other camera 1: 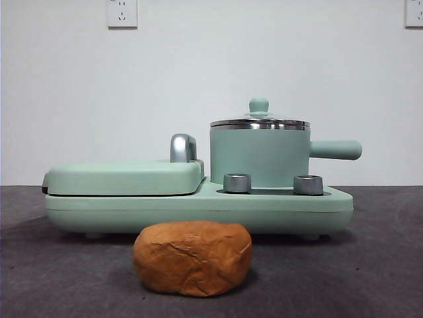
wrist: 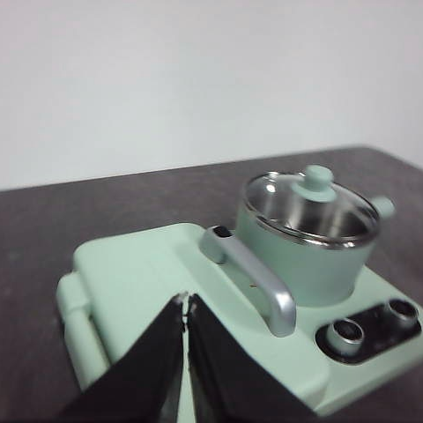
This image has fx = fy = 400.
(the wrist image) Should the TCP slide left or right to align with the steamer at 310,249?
Right.

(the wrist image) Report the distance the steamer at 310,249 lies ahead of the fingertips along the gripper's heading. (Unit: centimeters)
25.8 centimetres.

